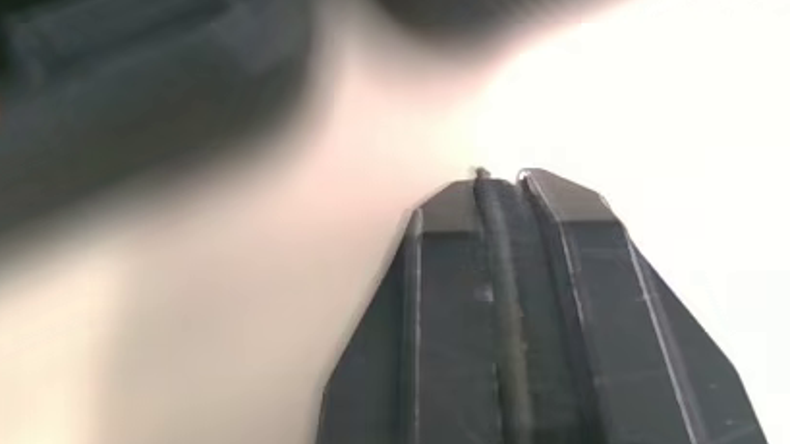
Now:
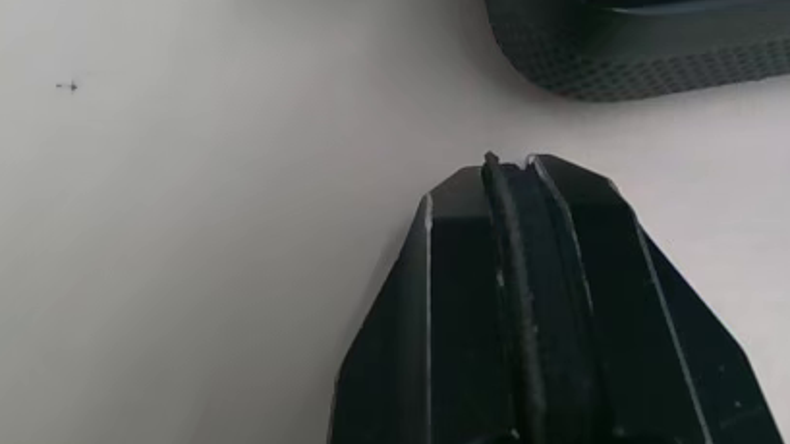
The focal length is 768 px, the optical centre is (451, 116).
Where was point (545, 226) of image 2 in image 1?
on the gripper
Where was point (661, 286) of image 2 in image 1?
on the gripper
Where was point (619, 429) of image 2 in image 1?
on the gripper
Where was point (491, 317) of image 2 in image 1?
on the gripper
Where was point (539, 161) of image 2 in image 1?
on the gripper
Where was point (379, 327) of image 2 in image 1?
on the gripper
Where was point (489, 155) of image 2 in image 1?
on the gripper
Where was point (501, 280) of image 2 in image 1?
on the gripper
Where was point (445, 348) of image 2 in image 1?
on the gripper
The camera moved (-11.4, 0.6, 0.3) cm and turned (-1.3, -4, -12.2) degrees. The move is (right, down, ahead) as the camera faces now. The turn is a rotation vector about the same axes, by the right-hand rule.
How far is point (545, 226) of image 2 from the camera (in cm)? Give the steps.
Match in image 1: it moves with the camera, so can't triangulate
Depth by eye ≈ 7.0 cm
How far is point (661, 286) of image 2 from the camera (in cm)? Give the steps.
Match in image 1: it moves with the camera, so can't triangulate
Depth by eye ≈ 6.7 cm
